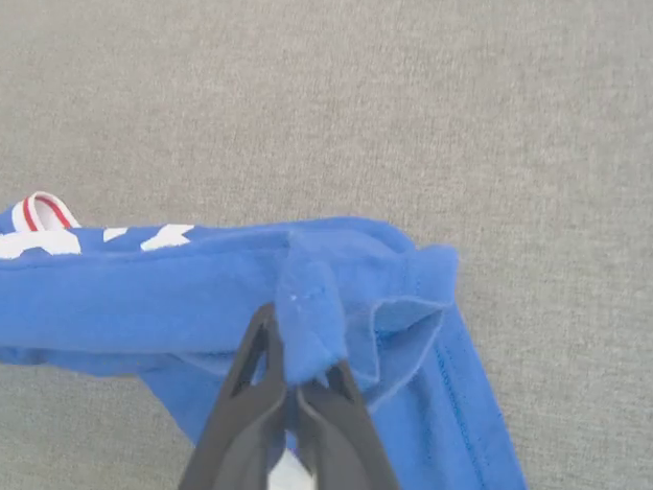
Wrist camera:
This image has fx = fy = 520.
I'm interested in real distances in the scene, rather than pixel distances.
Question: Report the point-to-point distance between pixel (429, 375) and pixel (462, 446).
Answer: Approximately 3.1 cm.

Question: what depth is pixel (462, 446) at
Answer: Somewhere near 21.4 cm.

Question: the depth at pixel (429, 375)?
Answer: I'd estimate 22.0 cm.

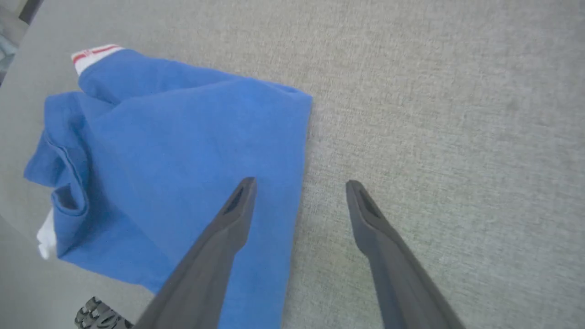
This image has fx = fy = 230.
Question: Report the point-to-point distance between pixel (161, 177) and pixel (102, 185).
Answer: Approximately 5.9 cm.

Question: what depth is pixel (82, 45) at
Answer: Somewhere near 26.1 cm.

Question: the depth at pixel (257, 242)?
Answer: I'd estimate 13.4 cm.

